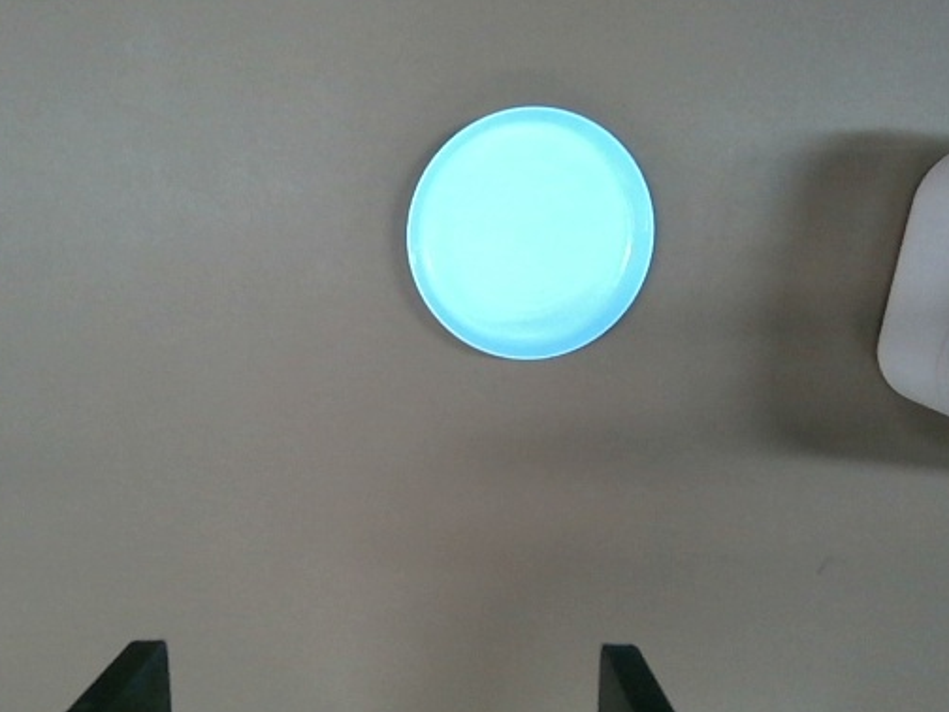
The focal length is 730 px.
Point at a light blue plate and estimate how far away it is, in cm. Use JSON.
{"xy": [530, 221], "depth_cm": 56.1}
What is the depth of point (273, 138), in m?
0.550
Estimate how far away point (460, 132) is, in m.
0.532
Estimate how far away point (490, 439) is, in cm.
60.3
